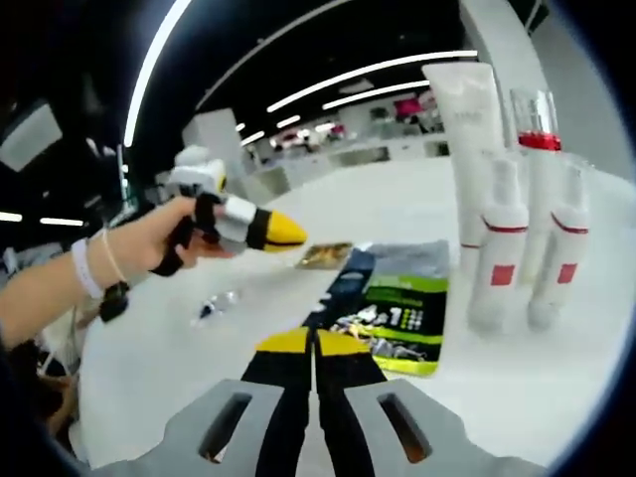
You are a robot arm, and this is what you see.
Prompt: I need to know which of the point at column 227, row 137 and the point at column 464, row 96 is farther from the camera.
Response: the point at column 227, row 137

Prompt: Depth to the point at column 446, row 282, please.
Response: 16.2 cm

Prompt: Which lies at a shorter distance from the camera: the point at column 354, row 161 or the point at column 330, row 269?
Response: the point at column 330, row 269

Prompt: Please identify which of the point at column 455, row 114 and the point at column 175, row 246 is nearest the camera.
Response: the point at column 455, row 114

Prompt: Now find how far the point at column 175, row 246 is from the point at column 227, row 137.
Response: 414.9 cm

